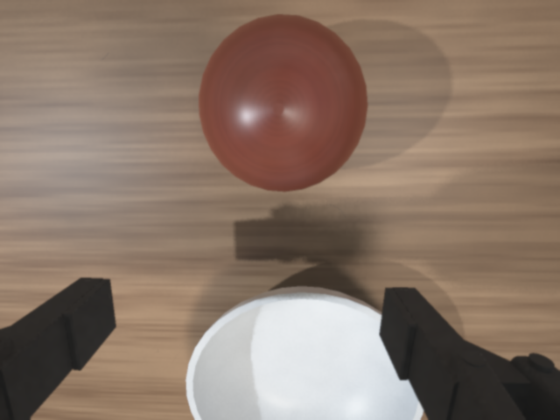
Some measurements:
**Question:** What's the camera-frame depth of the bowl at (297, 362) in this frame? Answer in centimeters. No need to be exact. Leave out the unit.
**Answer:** 17

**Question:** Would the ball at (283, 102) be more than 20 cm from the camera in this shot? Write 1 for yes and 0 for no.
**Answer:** 0

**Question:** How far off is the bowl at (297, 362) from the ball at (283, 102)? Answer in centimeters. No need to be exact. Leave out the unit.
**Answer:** 14

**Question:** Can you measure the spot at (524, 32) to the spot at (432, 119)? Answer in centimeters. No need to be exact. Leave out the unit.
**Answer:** 4

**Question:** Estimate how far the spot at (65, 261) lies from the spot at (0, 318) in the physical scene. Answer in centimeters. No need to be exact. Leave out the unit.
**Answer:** 6

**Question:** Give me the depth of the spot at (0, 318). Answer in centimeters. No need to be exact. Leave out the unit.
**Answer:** 17

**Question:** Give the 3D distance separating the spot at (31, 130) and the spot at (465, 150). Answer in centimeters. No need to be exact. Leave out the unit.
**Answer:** 19

